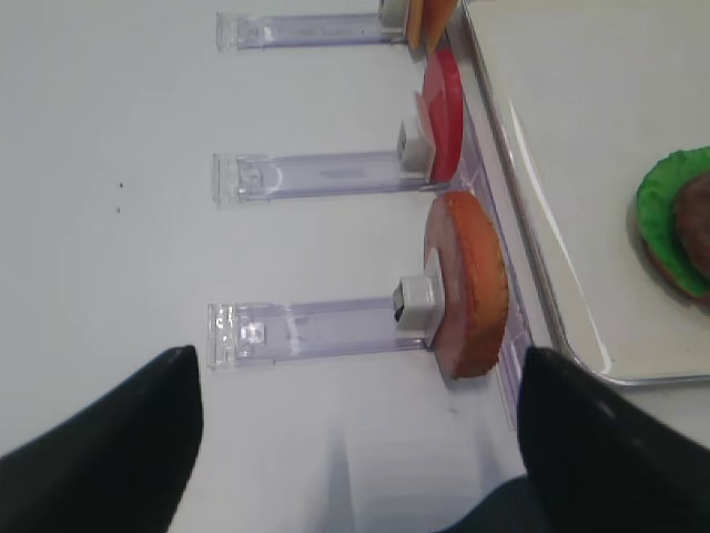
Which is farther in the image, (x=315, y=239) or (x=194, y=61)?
(x=194, y=61)

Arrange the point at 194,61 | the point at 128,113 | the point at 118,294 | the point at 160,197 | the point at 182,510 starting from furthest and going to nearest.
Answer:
the point at 194,61, the point at 128,113, the point at 160,197, the point at 118,294, the point at 182,510

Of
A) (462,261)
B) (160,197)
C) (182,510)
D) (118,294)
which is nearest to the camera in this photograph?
(462,261)

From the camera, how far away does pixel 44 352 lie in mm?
306

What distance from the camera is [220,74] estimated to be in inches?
16.65

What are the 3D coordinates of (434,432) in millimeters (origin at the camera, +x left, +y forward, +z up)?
(-42, 294, -102)

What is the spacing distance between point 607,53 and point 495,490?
1.156ft

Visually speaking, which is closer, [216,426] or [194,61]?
[216,426]

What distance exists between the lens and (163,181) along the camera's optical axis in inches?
14.50

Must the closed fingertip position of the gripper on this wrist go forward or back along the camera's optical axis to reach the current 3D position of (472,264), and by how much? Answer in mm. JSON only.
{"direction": "forward", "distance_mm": 116}

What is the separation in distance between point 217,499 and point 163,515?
193mm

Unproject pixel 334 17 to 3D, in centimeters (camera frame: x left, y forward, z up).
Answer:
(1.8, 46.3, 19.1)

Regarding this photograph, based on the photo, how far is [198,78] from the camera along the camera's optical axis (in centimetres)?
42.0

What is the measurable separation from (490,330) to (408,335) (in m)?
0.082

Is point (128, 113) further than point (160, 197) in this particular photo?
Yes

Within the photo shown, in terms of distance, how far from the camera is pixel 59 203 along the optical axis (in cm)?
35.5

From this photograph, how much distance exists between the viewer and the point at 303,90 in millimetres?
419

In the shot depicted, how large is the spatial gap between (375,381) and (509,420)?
76 mm

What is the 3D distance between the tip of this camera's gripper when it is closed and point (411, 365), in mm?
197

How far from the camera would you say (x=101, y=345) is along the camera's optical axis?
1.014 ft

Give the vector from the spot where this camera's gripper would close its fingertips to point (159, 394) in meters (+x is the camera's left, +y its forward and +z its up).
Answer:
(0.036, -0.025, 0.001)

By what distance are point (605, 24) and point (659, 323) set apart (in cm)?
27.0

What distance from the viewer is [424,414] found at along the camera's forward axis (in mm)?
298

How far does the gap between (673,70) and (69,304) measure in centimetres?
47.0

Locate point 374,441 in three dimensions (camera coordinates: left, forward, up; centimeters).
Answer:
(-1.0, 29.0, -10.5)

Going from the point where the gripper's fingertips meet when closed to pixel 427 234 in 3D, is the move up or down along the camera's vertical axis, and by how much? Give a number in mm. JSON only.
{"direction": "up", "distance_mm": 32}

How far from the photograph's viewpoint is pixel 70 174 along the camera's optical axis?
368mm
